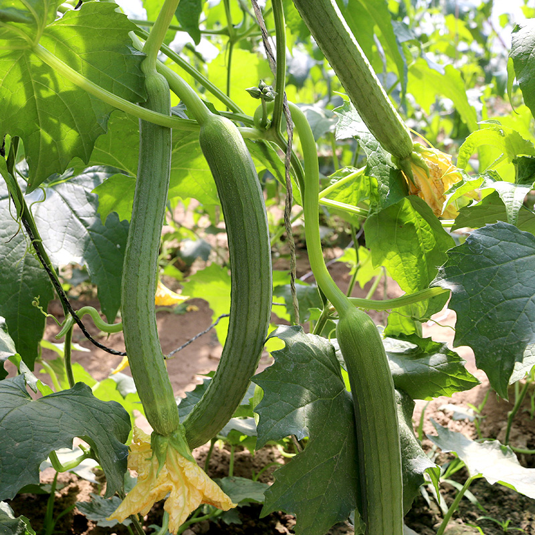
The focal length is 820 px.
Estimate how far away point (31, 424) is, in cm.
67.6
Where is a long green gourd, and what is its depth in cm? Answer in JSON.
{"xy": [243, 267], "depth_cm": 66.7}
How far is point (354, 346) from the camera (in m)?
0.694
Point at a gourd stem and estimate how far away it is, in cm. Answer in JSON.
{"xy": [312, 212], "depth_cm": 75.4}
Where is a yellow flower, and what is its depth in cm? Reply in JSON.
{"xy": [167, 481], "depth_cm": 65.1}
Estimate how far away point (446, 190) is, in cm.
77.1
